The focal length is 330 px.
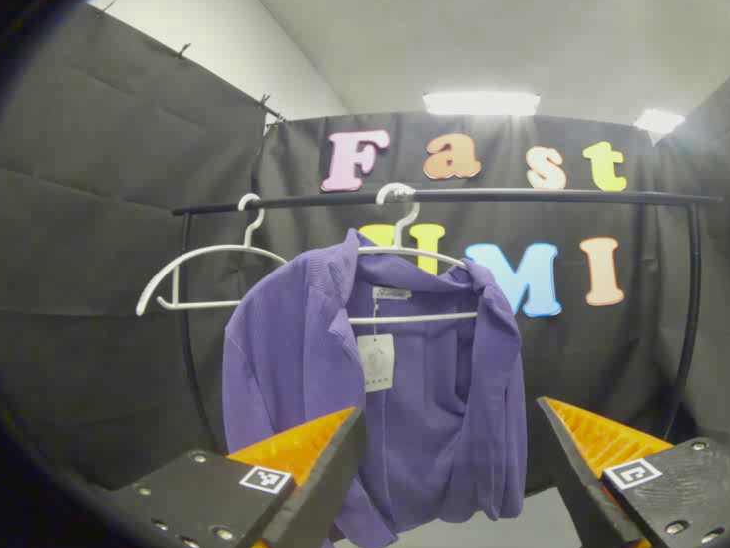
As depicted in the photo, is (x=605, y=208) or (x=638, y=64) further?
(x=638, y=64)

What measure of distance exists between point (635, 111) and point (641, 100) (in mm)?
243

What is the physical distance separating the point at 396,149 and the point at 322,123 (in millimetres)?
436

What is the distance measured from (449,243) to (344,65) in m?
2.639

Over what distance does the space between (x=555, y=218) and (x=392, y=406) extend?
92.1 cm

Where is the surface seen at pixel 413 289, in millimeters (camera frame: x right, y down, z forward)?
(64, 25, 424)

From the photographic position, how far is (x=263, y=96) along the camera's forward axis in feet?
4.863

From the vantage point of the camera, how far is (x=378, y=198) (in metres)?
0.417

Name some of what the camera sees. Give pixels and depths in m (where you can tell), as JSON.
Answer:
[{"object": "dark rail", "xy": [442, 195], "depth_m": 0.400}, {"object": "white hanger", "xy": [397, 247]}, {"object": "purple shirt", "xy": [418, 382], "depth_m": 0.464}]

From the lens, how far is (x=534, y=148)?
1.084 meters

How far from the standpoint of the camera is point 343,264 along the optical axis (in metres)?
0.329

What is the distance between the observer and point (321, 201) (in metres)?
0.472

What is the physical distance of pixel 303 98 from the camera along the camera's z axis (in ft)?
7.529

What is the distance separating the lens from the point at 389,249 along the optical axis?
1.342 feet

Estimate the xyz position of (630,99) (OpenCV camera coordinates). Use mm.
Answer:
(2620, -2046, 1922)

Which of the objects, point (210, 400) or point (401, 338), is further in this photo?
point (210, 400)

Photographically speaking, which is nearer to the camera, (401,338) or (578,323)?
(401,338)

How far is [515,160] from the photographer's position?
43.74 inches
